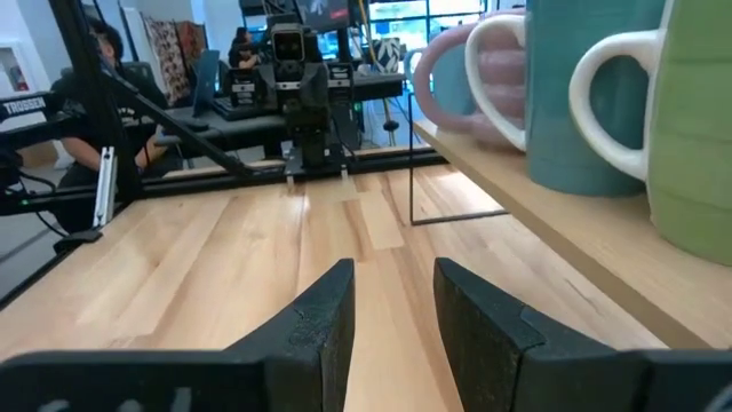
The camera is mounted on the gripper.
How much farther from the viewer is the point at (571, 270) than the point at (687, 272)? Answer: 251 millimeters.
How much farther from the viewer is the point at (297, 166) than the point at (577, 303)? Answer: 403 millimeters.
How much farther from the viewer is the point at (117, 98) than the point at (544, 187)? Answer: 420 millimeters.
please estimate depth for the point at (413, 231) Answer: 510 millimeters.
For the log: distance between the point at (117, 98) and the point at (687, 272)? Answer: 796 millimeters.
